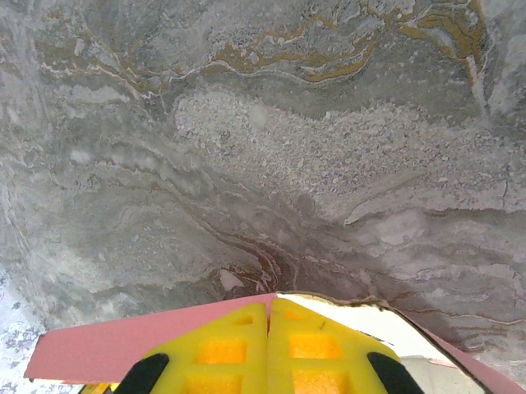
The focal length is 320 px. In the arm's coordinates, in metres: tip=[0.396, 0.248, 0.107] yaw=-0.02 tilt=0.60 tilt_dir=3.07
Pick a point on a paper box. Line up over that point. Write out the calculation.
Paper box: pixel (99, 348)
Going straight down, the gripper lands at: (366, 207)
Offset right in the image ≈ -0.100 m
Offset up in the image ≈ -0.065 m
Image right, in the arm's axes = (cos(yaw), sin(yaw)) = (cos(-0.02), sin(-0.02)) = (1.000, -0.020)
Image up, in the arm's axes = (-sin(yaw), cos(yaw)) = (0.020, 1.000)
Move = offset right · image right + offset up · image up = -0.100 · (1.000, -0.020) + (-0.065) · (0.020, 1.000) = (-0.101, -0.063) m
New position = tip + move = (0.396, 0.248) + (-0.101, -0.063) = (0.295, 0.185) m
Distance to move = √((-0.101)² + (-0.063)²) = 0.119 m
Lined up already (within 0.02 m)? 0.119 ≥ 0.02, so no
